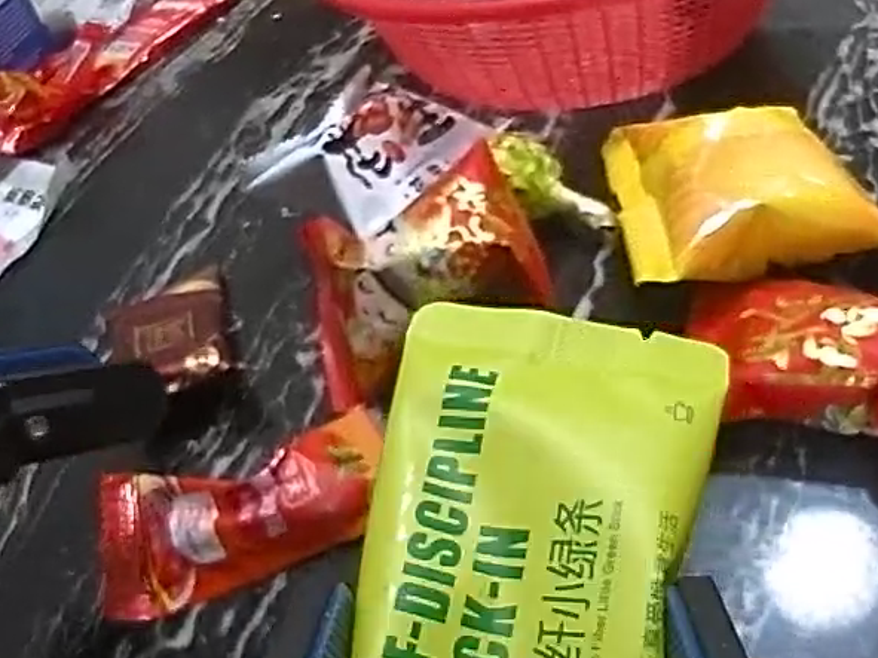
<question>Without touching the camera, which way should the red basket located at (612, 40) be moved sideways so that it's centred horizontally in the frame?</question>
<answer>left</answer>
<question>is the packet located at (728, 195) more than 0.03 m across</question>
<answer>yes</answer>
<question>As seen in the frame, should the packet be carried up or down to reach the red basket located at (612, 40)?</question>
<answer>up</answer>
